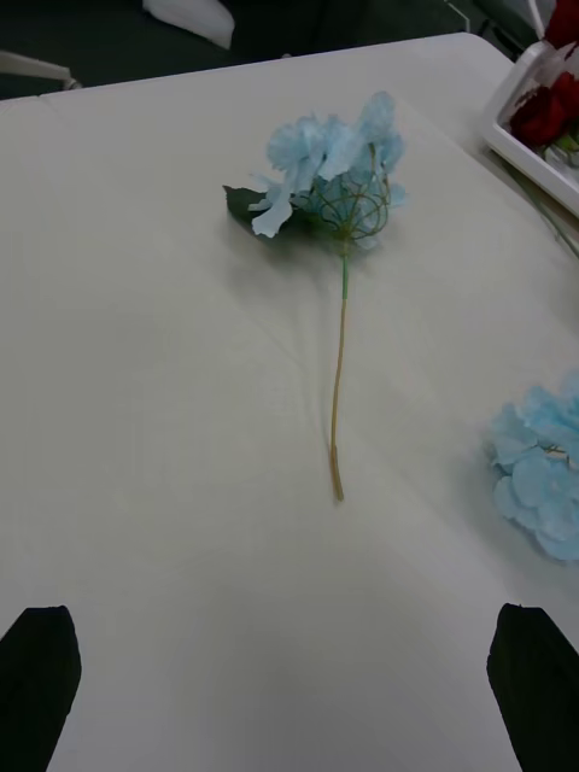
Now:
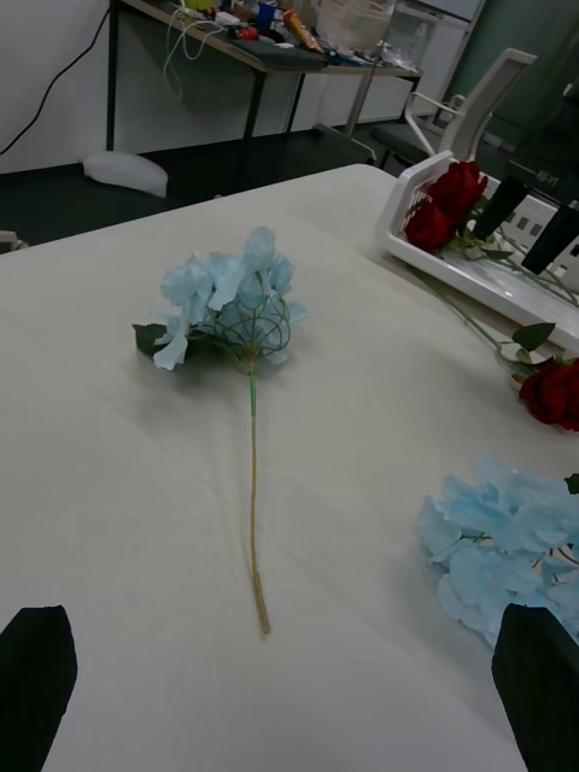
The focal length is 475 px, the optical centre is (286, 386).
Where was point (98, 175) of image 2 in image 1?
[158, 11]
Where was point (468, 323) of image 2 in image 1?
[560, 239]
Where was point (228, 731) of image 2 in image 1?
[302, 573]
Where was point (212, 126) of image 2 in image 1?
out of view
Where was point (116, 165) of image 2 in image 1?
[179, 1]
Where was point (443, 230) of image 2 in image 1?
[555, 125]
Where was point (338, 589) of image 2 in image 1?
[405, 473]
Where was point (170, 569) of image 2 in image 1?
[256, 431]
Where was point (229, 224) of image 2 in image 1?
[323, 88]
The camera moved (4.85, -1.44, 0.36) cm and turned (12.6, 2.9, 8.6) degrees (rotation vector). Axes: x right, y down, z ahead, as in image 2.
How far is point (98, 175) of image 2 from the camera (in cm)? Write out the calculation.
Same point in image 1: (158, 11)
Lens distortion: too large to triangulate
Estimated depth ≈ 215.2 cm
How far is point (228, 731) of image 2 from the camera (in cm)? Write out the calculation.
Same point in image 1: (302, 573)
Lens distortion: too large to triangulate
Estimated depth ≈ 25.1 cm
